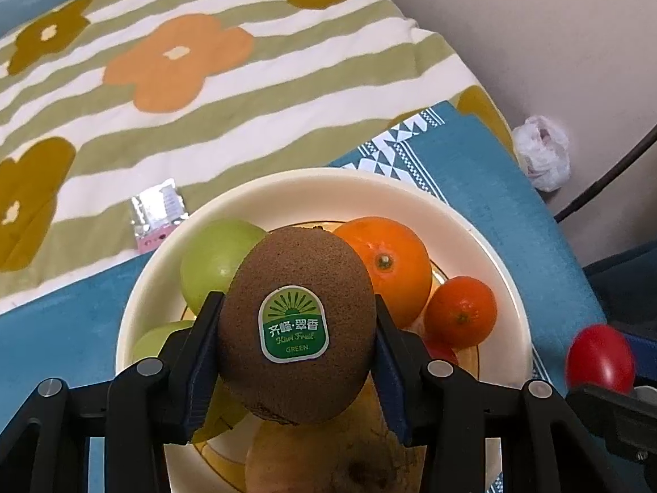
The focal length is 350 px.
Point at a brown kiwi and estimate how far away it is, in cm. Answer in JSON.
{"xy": [295, 319], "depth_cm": 8.6}
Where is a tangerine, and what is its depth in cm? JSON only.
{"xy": [460, 313], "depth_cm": 14.5}
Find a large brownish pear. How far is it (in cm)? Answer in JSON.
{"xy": [333, 483], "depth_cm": 8.6}
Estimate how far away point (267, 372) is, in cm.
8.2
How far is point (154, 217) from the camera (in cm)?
42.0
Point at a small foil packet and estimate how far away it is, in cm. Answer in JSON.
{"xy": [157, 211], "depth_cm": 42.4}
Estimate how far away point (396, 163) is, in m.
0.223
